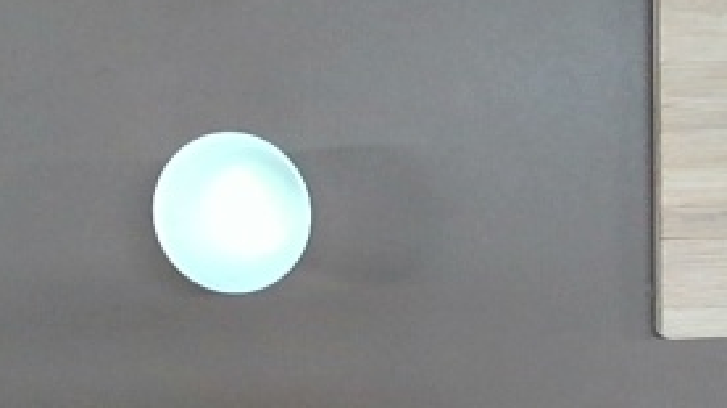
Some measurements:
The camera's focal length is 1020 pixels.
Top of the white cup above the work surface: 6.7 cm
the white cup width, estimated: 7.4 cm
